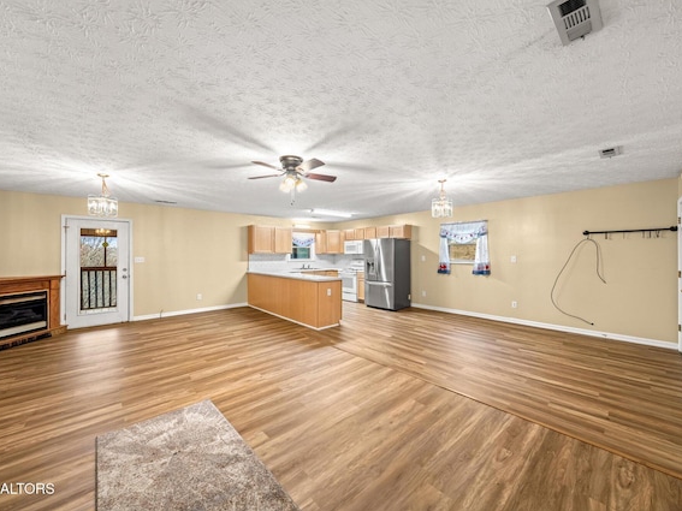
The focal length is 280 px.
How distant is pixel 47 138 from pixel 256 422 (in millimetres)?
3048

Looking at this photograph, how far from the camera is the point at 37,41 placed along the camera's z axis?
1.25 m

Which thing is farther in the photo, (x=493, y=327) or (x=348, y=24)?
(x=493, y=327)

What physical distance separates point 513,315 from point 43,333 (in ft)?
26.7

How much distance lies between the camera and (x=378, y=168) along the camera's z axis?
3.38 metres

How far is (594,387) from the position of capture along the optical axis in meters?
2.87

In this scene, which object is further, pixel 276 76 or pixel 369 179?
pixel 369 179

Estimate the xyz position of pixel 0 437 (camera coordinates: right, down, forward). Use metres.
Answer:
(-2.53, 1.35, 1.96)

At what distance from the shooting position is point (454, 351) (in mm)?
3854

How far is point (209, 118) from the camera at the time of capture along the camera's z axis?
6.75 ft

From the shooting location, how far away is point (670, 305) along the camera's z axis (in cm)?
405

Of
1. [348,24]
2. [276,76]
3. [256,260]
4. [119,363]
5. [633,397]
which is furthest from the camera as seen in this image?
[256,260]

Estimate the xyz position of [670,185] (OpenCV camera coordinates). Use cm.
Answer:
(457, -97, 403)

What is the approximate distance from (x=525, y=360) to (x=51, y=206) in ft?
25.5

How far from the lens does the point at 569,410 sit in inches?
96.8

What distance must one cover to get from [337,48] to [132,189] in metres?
4.29

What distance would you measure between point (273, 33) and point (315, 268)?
7.32 m

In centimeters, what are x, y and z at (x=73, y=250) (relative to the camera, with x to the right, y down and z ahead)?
(-488, -9, 486)

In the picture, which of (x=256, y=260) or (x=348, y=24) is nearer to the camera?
(x=348, y=24)

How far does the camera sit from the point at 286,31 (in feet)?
4.20

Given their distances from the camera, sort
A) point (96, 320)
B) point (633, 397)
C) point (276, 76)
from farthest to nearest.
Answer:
1. point (96, 320)
2. point (633, 397)
3. point (276, 76)

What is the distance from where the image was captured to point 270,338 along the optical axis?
4.38 metres

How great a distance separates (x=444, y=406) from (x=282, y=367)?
1799mm
